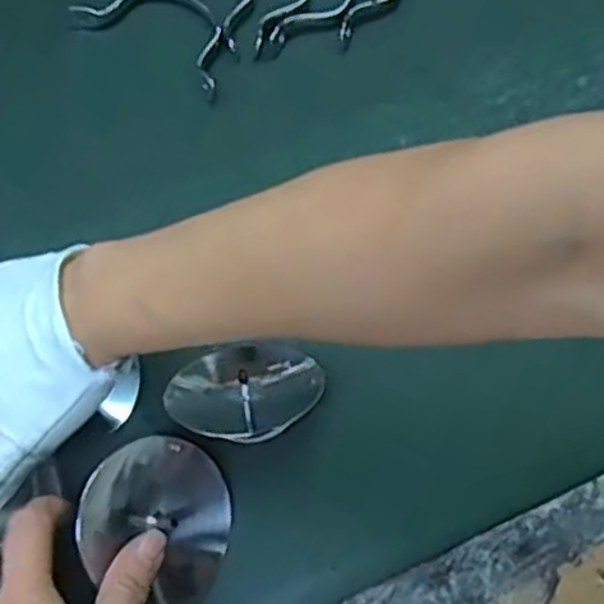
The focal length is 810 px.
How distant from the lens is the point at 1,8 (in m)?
0.558

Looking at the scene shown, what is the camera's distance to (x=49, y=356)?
14.61 inches

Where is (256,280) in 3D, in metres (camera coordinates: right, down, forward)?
(-0.017, -0.008, 0.309)

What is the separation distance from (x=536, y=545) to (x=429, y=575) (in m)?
0.059

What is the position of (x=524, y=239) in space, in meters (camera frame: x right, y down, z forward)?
(0.069, -0.019, 0.251)

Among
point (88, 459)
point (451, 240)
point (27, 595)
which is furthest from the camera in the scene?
point (88, 459)

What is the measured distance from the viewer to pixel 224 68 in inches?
21.41

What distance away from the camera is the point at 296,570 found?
43.2 centimetres

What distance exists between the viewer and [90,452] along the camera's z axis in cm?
46.8

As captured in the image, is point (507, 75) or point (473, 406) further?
point (507, 75)

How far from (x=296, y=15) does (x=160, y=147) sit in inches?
5.15

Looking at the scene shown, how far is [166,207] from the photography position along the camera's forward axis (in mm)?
512

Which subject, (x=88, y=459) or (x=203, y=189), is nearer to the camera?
(x=88, y=459)

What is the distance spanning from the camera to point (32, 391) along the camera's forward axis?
0.375m

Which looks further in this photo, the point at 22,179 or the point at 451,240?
the point at 22,179

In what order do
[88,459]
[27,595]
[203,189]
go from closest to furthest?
[27,595] → [88,459] → [203,189]

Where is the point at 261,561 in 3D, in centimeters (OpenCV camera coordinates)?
(-2.2, 13.8, 43.2)

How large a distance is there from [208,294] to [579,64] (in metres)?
0.344

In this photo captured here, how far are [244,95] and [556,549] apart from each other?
335 mm

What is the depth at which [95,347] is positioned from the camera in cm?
36.2

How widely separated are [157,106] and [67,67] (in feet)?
0.231

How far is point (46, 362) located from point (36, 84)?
25.1cm

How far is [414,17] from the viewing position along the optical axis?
1.823ft
